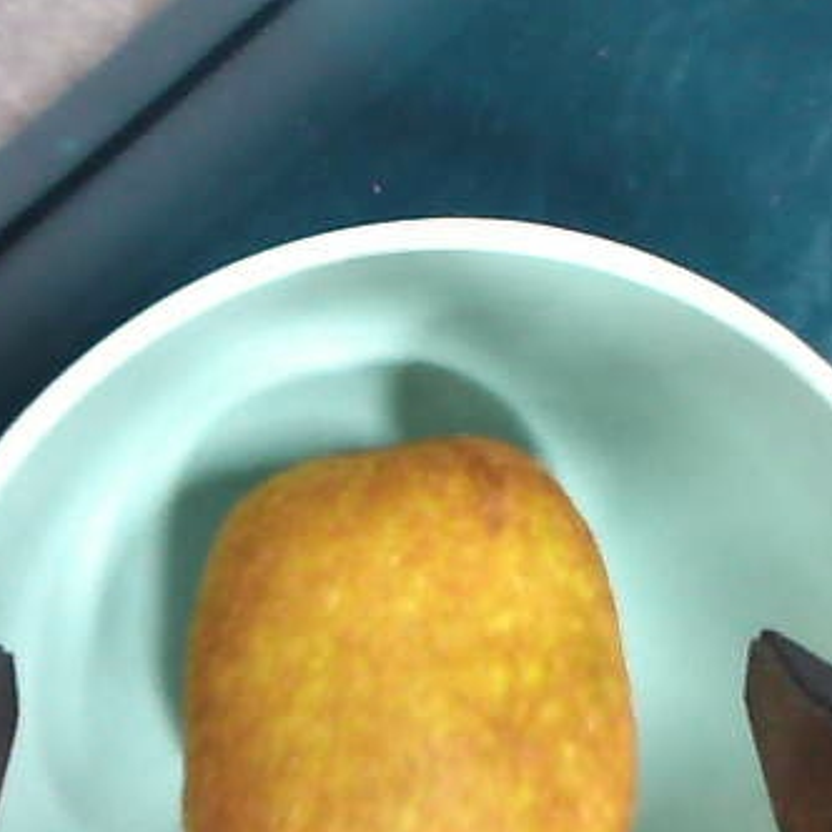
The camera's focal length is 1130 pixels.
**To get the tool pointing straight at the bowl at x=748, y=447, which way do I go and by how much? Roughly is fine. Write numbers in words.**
right forty-six millimetres, then up thirteen millimetres

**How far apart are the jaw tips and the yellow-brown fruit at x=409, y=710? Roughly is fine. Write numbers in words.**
nine millimetres

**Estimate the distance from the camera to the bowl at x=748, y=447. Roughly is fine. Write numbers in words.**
one hundred forty-seven millimetres

